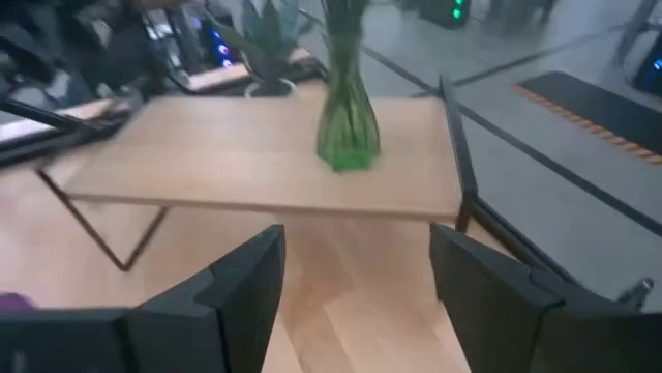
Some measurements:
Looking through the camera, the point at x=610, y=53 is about 8.2 feet away.
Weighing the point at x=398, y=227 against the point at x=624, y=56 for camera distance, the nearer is the point at x=398, y=227.
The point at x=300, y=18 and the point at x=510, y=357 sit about 1.8 feet from each other.
